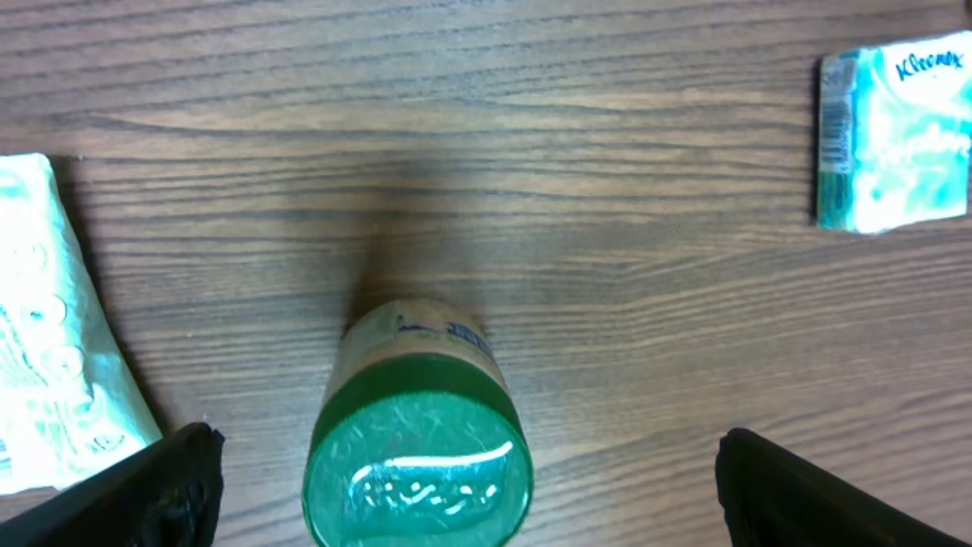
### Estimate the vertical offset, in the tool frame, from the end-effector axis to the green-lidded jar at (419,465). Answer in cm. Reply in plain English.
The up/down offset of the green-lidded jar at (419,465) from the tool axis, in gripper coordinates, is 3.2 cm down.

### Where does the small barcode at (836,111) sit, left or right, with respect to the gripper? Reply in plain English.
Measured against the claw, the small barcode at (836,111) lies right.

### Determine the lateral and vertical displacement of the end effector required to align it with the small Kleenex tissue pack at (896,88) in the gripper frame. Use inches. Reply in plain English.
To line the gripper up with the small Kleenex tissue pack at (896,88) in its own frame, it should move 6.4 in right and 2.2 in up.

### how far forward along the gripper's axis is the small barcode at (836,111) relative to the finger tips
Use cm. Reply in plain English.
Measured along the approach axis, the fingertips are short of the small barcode at (836,111) by 14.2 cm.

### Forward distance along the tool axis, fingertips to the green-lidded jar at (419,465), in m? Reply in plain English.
Measured along the approach axis, the fingertips are short of the green-lidded jar at (419,465) by 0.028 m.

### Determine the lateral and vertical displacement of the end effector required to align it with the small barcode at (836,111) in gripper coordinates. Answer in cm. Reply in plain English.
To center the small barcode at (836,111) on the tool axis, the gripper moves 14.7 cm right and 4.7 cm up.

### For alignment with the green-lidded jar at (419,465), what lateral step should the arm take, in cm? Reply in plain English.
Measured sideways from the fingers, the position of the green-lidded jar at (419,465) is 1.7 cm left.

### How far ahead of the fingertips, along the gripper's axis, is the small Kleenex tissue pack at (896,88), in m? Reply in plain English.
In the pointing direction, the distance still to close between the jaws and the small Kleenex tissue pack at (896,88) is 0.133 m.

